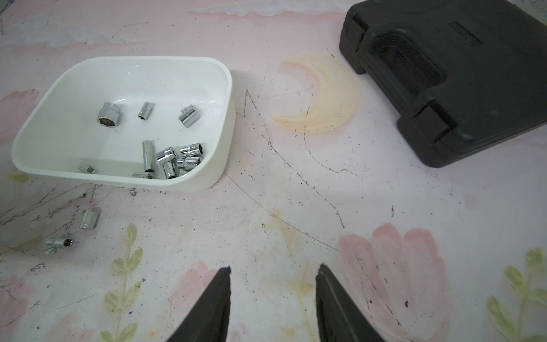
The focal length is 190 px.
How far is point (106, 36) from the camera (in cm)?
40.6
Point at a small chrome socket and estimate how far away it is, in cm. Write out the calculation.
Location: (109, 113)
Edge pixels: (105, 126), (113, 103)
Apparent span = sqrt((113 - 105)**2 + (126 - 103)**2) = 24 px
Physical span ~ 3.5 cm
Distance from the camera = focal length * physical span / apparent span = 190 * 3.5 / 24 = 27.7 cm
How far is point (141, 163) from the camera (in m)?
0.271
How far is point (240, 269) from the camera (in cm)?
21.0
